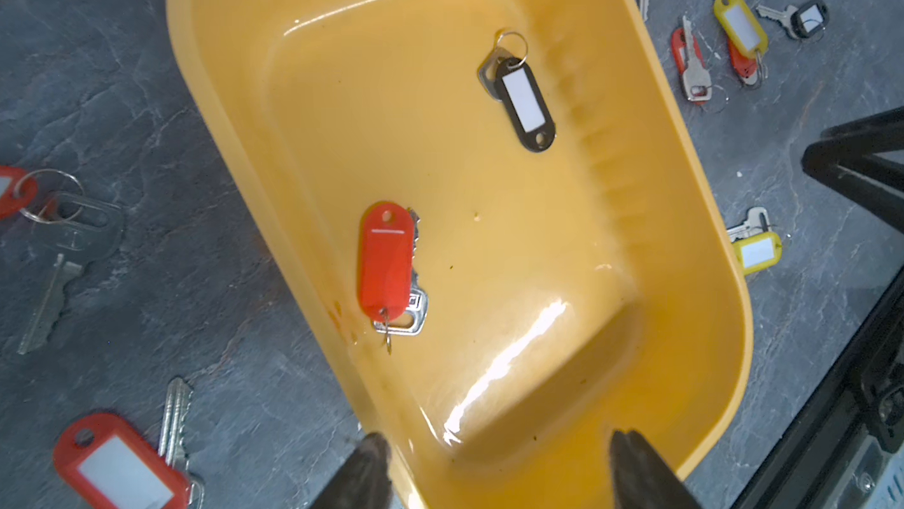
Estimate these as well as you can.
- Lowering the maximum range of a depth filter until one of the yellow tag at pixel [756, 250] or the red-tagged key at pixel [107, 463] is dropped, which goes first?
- The yellow tag.
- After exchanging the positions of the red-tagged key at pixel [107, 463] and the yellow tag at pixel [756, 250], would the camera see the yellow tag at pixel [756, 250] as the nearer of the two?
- Yes.
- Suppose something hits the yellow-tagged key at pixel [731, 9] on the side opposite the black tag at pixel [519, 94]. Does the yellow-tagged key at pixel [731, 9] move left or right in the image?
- Left.
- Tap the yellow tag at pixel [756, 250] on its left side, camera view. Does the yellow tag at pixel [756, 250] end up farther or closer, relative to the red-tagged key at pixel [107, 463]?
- Farther.
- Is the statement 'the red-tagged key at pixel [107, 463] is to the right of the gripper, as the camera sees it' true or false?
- False.
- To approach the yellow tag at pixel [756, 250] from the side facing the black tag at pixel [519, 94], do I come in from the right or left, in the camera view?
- Left.
